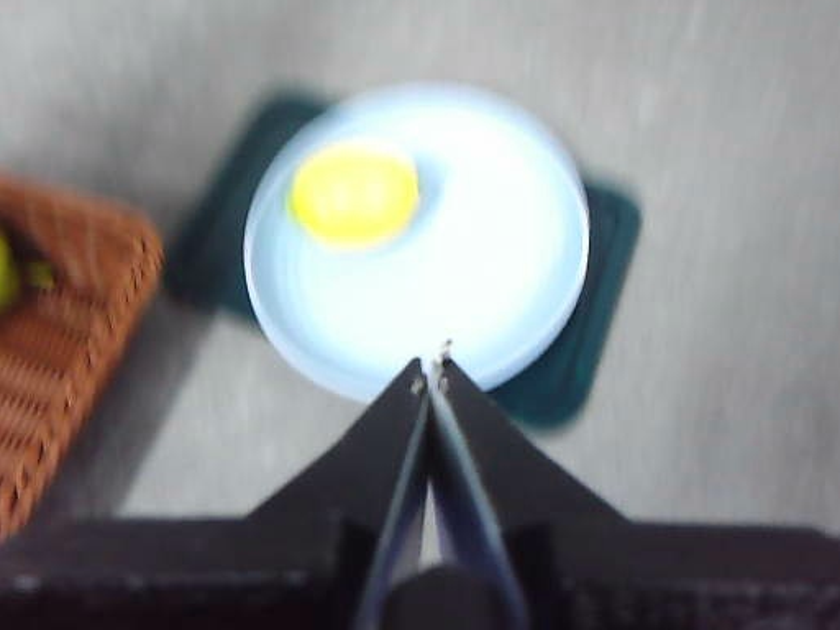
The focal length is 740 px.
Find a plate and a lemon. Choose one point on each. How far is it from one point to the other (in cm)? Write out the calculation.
Plate: pixel (501, 255), depth ≈ 43.8 cm
Lemon: pixel (356, 194), depth ≈ 41.1 cm
Difference across the image ≈ 9.0 cm
Depth difference = 43.8 − 41.1 = 2.7 cm
Straight-line distance = √(difference across the image² + depth difference²) = √(9.0² + 2.7²) = 9.4 cm
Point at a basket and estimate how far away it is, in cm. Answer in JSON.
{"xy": [9, 386], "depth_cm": 42.0}
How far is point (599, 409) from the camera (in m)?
0.402
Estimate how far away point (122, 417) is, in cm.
41.7
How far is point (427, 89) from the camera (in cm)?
51.9
